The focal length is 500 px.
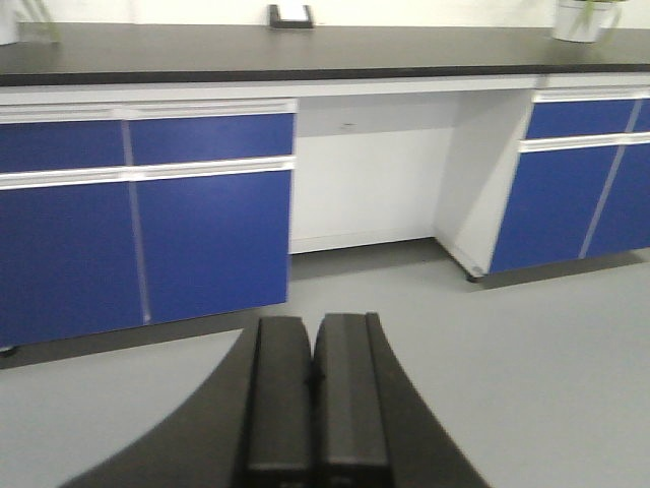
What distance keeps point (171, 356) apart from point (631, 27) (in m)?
2.299

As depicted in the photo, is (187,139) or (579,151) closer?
(187,139)

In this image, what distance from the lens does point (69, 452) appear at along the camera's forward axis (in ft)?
3.581

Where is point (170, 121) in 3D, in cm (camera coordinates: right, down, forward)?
(-32.0, -22.9, 112.4)

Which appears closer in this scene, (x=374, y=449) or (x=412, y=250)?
(x=374, y=449)

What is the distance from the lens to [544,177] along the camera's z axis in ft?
5.056

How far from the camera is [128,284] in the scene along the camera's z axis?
1.290 m

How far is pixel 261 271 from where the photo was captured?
1391 millimetres

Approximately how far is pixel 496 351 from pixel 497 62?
31.55 inches

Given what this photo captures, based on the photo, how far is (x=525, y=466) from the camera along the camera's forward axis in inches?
44.15

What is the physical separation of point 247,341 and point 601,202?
184.1cm

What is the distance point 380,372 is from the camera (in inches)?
3.87

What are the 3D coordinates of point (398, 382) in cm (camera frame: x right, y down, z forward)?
(1.6, 3.0, 9.6)

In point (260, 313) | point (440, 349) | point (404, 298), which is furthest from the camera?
point (404, 298)

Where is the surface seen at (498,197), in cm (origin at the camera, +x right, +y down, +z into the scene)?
(57.4, -8.2, 157.2)

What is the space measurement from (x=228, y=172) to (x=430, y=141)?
0.843 m

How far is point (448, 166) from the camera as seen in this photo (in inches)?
71.46

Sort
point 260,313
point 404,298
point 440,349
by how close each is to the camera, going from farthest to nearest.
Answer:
1. point 404,298
2. point 260,313
3. point 440,349

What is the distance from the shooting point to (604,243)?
1.787 m

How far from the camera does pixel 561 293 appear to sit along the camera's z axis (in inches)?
68.74

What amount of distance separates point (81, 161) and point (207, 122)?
0.286 meters

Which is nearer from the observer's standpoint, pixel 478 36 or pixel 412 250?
pixel 478 36

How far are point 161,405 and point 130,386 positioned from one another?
0.108 m
